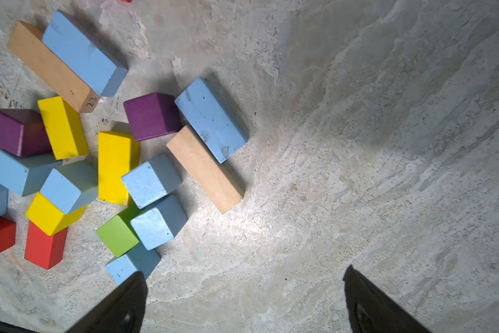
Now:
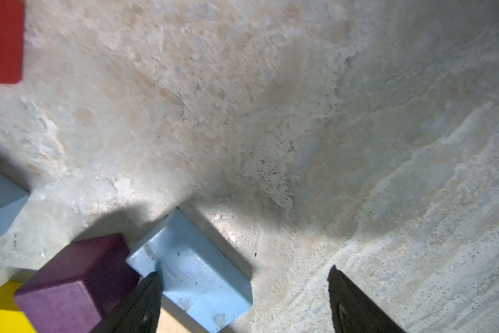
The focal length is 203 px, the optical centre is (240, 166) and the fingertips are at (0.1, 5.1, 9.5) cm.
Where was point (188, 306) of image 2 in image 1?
[207, 138]
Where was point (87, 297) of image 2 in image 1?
[158, 106]
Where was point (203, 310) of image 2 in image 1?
[216, 142]
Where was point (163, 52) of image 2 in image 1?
out of view
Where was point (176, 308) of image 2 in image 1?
[200, 138]
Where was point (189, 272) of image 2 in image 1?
[209, 111]
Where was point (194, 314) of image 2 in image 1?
[210, 145]
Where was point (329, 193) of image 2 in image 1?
[303, 64]
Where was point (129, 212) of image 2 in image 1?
[179, 81]
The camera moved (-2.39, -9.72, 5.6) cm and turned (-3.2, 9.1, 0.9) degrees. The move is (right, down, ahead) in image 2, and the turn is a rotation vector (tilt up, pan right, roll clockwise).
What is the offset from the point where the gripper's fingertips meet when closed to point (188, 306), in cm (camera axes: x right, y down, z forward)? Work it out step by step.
In image 1: (207, 138)
Lens distortion: small
Without the rotation = (207, 138) rotated by (3.2, -9.1, -0.9) degrees = (172, 126)
Disparity in y = 126 - 306 = -180 px
Pixels from centre = 126 - 166 = -40 px
Depth = (focal length * move down - pixels from centre * move ahead) / disparity = (203 * (-9.72) - (-40) * 5.6) / (-180) = (-1973.16 - (-224)) / (-180) = -1749.16 / (-180) = 9.7 cm
Right of the camera ~ -2.5 cm
Down from the camera ~ 6.2 cm
From the fingertips = (right, down, depth) - fingertips = (-2.5, 6.2, 9.7) - (0.1, 5.1, 9.5) = (-2.6, 1.1, 0.2) cm
Is that point where the fingertips would close? maybe
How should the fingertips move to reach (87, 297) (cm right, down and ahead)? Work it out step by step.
In image 1: (158, 106)
Lens distortion: small
Without the rotation = (158, 106) rotated by (3.2, -9.1, -0.9) degrees = (114, 89)
Disparity in y = 89 - 297 = -208 px
Pixels from centre = 89 - 166 = -77 px
Depth = (focal length * move down - pixels from centre * move ahead) / disparity = (203 * (-9.72) - (-77) * 5.6) / (-208) = (-1973.16 - (-431.2)) / (-208) = -1541.96 / (-208) = 7.4 cm
Right of the camera ~ -5.6 cm
Down from the camera ~ 4.4 cm
From the fingertips = (right, down, depth) - fingertips = (-5.6, 4.4, 7.4) - (0.1, 5.1, 9.5) = (-5.7, -0.7, -2.1) cm
Is that point where the fingertips would close? no
